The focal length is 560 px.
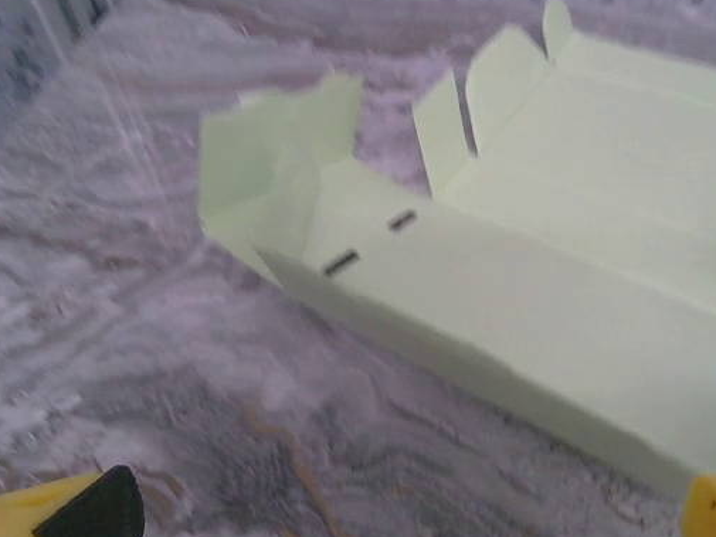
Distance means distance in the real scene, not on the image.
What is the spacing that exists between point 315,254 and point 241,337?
0.163ft

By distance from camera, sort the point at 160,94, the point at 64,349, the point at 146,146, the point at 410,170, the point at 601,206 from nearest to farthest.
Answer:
the point at 64,349
the point at 601,206
the point at 410,170
the point at 146,146
the point at 160,94

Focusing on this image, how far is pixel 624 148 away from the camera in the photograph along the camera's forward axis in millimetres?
279

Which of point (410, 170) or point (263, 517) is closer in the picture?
point (263, 517)

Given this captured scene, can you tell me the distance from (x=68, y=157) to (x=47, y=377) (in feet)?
0.45

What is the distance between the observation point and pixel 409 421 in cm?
18.7

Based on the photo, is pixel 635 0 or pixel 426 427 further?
pixel 635 0

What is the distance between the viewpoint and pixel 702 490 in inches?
3.24

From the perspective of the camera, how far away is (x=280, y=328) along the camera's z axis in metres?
0.22

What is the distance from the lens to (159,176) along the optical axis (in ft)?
0.93

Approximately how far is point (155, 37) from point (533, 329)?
0.32 metres

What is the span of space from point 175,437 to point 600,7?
1.259 feet

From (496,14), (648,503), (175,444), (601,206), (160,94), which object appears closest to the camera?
(648,503)

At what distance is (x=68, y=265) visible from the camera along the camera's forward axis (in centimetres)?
24.8

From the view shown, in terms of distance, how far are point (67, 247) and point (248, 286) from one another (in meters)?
0.09

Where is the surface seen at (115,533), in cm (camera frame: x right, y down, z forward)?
(-3.8, 4.2, 8.8)

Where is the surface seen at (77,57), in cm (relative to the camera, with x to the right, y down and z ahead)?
(-17.7, -13.3, 37.0)

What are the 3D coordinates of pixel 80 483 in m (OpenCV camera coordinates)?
(-0.042, 0.033, 0.086)

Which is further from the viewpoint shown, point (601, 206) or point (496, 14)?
point (496, 14)

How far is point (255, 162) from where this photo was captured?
21.6 cm

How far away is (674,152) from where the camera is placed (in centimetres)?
27.4

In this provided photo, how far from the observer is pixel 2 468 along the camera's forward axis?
187 millimetres

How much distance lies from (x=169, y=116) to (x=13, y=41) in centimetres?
16.1
